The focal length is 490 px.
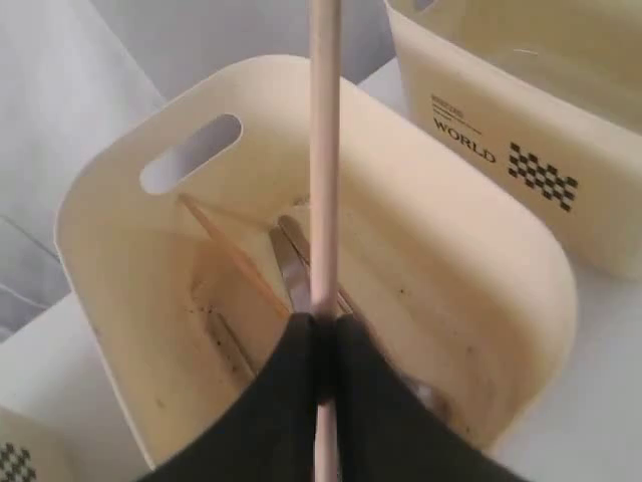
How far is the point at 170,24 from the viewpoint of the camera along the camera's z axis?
38.7 cm

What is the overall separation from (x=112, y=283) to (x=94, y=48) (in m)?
0.19

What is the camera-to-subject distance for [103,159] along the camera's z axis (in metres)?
0.29

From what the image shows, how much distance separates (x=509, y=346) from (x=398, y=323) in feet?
0.24

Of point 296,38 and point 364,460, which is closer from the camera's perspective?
point 364,460

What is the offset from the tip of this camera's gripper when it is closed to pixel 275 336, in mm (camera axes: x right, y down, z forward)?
(-33, 53, 234)

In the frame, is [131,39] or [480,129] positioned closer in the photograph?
[480,129]

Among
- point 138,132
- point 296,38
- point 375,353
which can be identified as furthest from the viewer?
point 296,38

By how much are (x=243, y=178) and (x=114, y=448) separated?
0.21 m

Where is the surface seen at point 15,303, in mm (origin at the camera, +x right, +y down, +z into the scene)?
(-275, 77, 452)

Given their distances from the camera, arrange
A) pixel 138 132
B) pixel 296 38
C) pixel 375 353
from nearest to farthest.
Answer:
pixel 375 353 < pixel 138 132 < pixel 296 38

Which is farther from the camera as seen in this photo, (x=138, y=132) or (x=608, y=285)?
(x=608, y=285)

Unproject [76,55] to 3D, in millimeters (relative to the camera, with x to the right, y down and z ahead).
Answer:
(-177, -118, 363)

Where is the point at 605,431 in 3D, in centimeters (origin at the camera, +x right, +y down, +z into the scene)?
(16.6, 12.4, 29.0)

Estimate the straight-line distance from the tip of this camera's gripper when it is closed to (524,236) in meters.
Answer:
0.13

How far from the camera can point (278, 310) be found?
363 millimetres

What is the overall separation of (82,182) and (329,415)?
227 mm

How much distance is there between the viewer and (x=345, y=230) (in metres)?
0.39

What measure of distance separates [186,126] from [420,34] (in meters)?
0.15

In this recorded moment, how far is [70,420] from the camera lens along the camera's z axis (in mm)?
364

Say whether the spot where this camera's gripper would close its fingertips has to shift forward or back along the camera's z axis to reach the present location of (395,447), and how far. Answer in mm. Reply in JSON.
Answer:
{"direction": "back", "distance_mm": 53}

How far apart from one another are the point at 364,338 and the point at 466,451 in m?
0.04

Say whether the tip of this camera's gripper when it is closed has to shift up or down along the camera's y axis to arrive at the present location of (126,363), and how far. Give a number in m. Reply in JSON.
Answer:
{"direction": "down", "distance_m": 0.033}

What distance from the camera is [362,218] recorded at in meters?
0.38

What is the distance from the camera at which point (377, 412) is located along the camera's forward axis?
0.250 ft

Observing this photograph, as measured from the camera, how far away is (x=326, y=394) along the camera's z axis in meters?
0.10

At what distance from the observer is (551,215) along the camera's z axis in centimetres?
31.8
